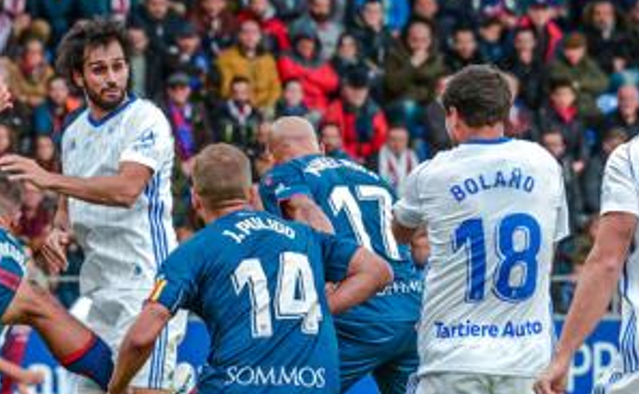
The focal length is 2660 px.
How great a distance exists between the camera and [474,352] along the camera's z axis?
11.2 meters

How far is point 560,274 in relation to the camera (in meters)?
26.6

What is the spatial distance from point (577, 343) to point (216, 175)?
76.8 inches

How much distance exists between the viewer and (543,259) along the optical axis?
11.5 metres

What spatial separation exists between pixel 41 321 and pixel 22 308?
0.53 ft

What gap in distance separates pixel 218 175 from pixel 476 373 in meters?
1.44

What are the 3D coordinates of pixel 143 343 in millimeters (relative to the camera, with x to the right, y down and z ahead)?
(-690, 572, 10367)

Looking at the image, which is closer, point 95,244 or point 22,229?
point 95,244

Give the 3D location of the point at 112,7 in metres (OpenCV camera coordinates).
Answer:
(-2.19, -2.01, 28.16)

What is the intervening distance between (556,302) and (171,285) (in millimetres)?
14791

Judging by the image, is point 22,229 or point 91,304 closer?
point 91,304

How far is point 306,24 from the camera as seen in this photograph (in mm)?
28618

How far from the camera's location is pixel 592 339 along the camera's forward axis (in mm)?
23509

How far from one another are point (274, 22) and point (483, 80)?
674 inches

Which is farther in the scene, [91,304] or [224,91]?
[224,91]

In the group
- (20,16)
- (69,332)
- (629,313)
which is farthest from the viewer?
(20,16)

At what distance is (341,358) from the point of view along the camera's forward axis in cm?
1330

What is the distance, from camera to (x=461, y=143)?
37.9ft

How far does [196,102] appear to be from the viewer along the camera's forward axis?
26.8m

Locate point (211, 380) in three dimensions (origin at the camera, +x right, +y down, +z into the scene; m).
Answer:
(-0.43, 0.73, 10.59)

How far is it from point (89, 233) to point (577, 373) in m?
9.93

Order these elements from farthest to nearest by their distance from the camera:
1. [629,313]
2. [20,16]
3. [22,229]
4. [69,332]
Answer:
[20,16]
[22,229]
[69,332]
[629,313]

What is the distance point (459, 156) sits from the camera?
11.4 m
